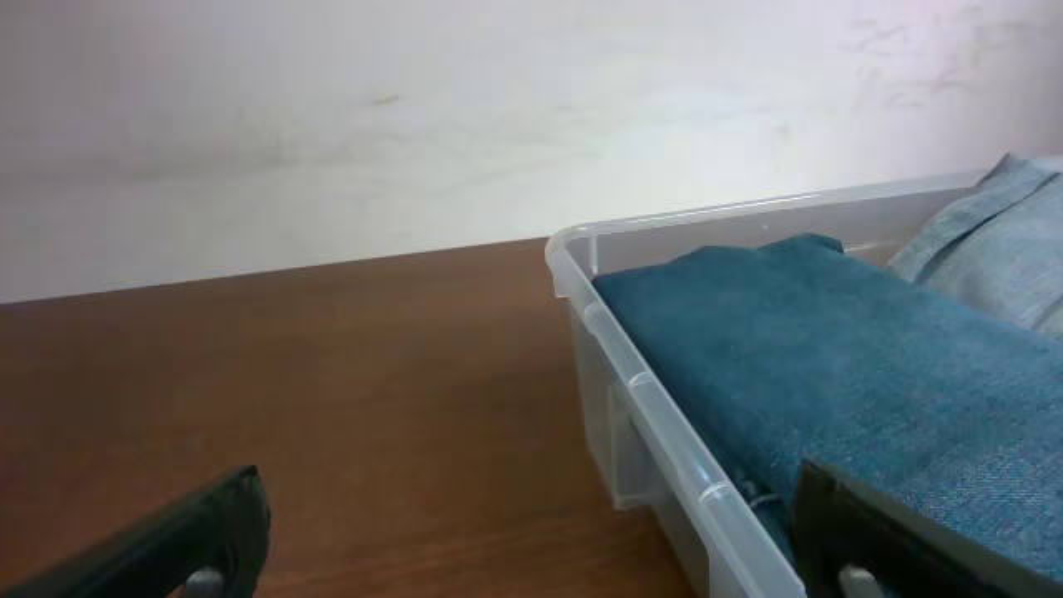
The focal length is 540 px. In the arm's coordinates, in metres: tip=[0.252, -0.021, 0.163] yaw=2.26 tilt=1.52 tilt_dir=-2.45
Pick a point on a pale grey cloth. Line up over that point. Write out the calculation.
Pale grey cloth: pixel (984, 256)
Going straight down, the gripper lands: below the image
Offset right in the image ≈ 0.244 m
Offset up in the image ≈ 0.198 m
Image right, in the arm's axes = (cos(yaw), sin(yaw)) = (cos(2.26), sin(2.26)) = (-0.636, 0.772)
Image up, in the arm's axes = (-sin(yaw), cos(yaw)) = (-0.772, -0.636)
Move = offset right × image right + offset up × image up = 0.244 × (-0.636, 0.772) + 0.198 × (-0.772, -0.636) = (-0.308, 0.062) m
Target = tip + move = (0.252, -0.021) + (-0.308, 0.062) = (-0.056, 0.041) m
Distance to move = √((-0.308)² + 0.062²) = 0.314 m
Lined up before the move (within 0.02 m)? 0.314 ≥ 0.02, so no
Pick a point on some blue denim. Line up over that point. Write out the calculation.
Blue denim: pixel (821, 362)
Going straight down, the gripper lands: below the image
Offset right in the image ≈ 0.111 m
Offset up in the image ≈ 0.104 m
Image right, in the arm's axes = (cos(yaw), sin(yaw)) = (cos(2.26), sin(2.26)) = (-0.636, 0.772)
Image up, in the arm's axes = (-sin(yaw), cos(yaw)) = (-0.772, -0.636)
Move = offset right × image right + offset up × image up = 0.111 × (-0.636, 0.772) + 0.104 × (-0.772, -0.636) = (-0.151, 0.020) m
Target = tip + move = (0.252, -0.021) + (-0.151, 0.020) = (0.101, -0.001) m
Distance to move = √((-0.151)² + 0.020²) = 0.152 m
Lined up before the move (within 0.02 m)? 0.152 ≥ 0.02, so no
